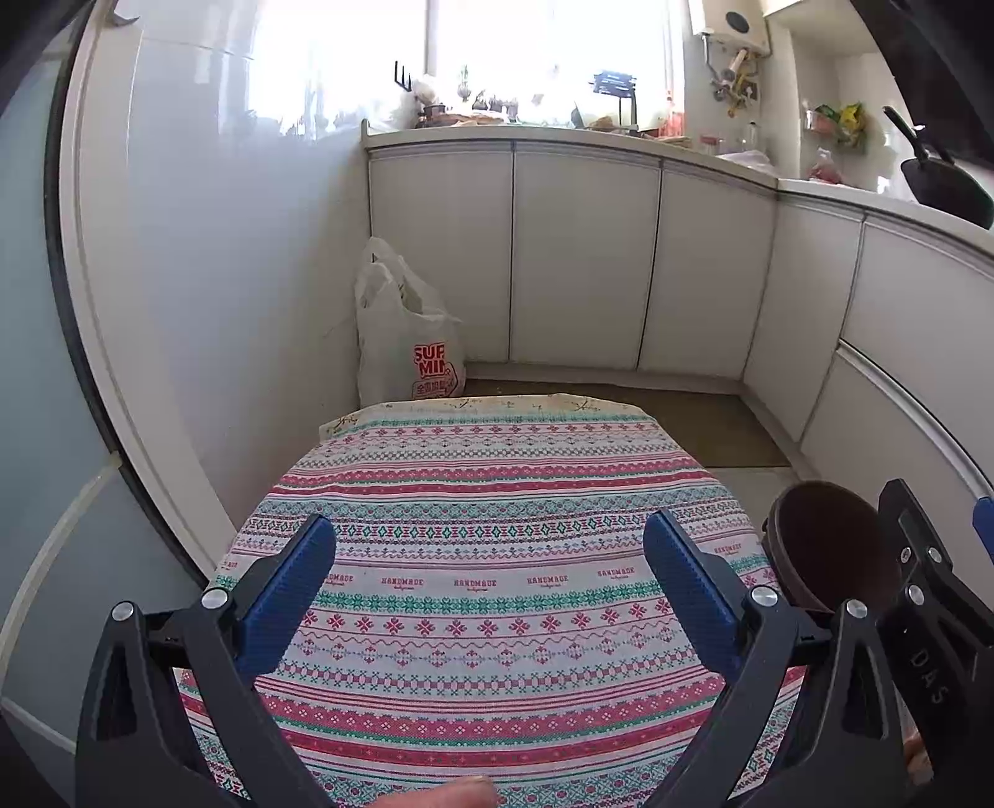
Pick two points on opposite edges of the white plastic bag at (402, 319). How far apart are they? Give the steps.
Actual size ≈ 24.5 cm
Edge pixels: (356, 323), (453, 315)
Size in pixels = √((453 - 356)² + (323 - 315)²) = 97 px
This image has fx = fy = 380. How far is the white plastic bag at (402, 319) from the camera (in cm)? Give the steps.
Depth = focal length · actual size / size in pixels = 380 · 24.5 / 97 = 96.0 cm
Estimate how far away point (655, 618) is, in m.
0.298
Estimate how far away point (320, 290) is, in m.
0.746
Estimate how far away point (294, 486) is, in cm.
46.3
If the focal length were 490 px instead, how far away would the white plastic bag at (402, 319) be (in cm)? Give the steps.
Depth = focal length · actual size / size in pixels = 490 · 24.5 / 97 = 123.8 cm
